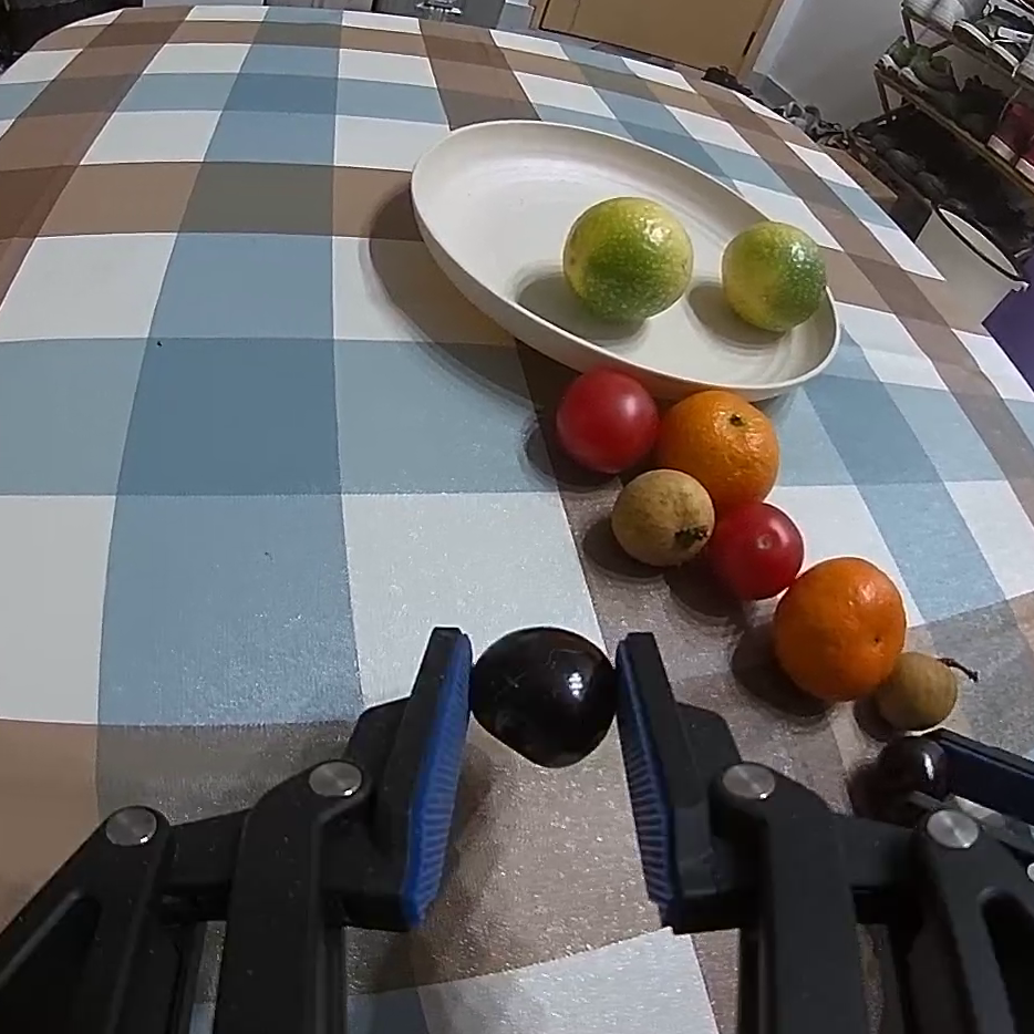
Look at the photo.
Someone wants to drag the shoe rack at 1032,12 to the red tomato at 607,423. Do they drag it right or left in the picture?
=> Left.
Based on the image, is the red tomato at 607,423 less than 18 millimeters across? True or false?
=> False.
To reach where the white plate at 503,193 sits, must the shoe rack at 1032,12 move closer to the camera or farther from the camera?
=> Closer.
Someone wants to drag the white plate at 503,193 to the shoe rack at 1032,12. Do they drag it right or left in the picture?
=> Right.
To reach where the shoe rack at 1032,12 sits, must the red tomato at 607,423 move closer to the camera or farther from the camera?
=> Farther.
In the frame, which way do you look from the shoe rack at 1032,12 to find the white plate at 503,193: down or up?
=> Down.
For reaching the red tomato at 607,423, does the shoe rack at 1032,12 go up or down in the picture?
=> Down.
